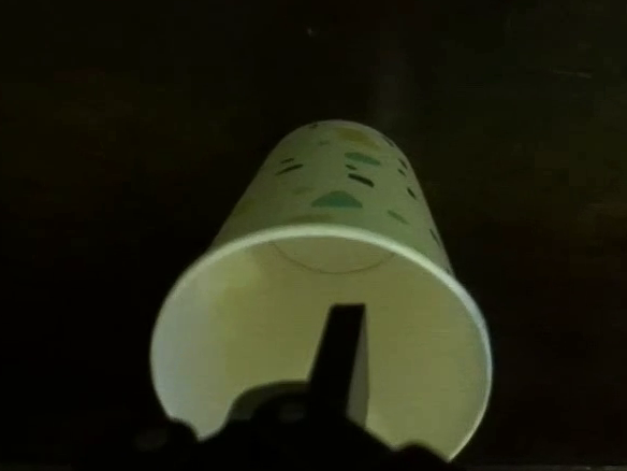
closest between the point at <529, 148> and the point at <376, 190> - The point at <376, 190>
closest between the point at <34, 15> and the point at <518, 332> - The point at <34, 15>
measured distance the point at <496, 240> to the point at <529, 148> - 4 cm
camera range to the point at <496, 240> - 31 cm
